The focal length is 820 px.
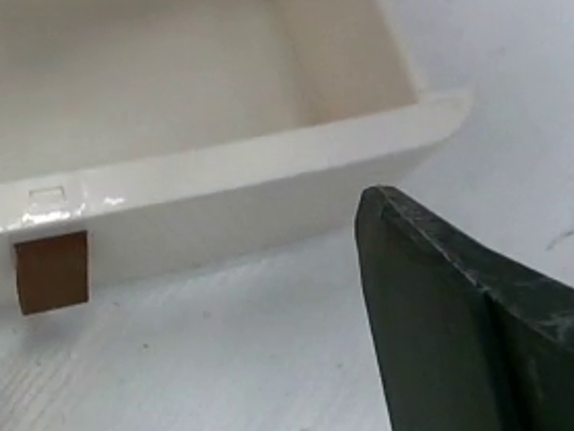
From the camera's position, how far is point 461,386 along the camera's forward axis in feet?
0.334

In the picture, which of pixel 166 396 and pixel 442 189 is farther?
pixel 442 189

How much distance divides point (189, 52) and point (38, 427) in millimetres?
152

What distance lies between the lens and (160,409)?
0.272m

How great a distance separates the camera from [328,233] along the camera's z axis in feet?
1.023

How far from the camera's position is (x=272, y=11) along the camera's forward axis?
34.0 cm

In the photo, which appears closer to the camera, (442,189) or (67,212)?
(67,212)

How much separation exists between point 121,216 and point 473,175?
17.1 cm

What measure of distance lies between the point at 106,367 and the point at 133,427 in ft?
0.068

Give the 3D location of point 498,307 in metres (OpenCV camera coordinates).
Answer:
(0.022, 0.010, 0.093)

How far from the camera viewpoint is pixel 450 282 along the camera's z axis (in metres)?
0.103

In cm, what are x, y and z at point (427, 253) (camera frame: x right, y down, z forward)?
(1.8, 0.5, 11.3)

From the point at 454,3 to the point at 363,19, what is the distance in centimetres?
11.0

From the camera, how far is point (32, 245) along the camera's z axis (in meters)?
0.217

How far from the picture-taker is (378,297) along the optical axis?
5.57 inches

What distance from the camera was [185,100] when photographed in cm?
31.3

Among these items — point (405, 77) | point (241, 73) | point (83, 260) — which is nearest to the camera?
point (83, 260)

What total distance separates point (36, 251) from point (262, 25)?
0.158m

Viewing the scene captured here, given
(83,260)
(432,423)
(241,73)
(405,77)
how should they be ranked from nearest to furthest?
(432,423) < (83,260) < (405,77) < (241,73)

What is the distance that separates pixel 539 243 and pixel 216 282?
13.2cm

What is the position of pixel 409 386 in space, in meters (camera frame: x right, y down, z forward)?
(0.017, 0.024, 0.124)

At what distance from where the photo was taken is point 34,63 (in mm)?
299
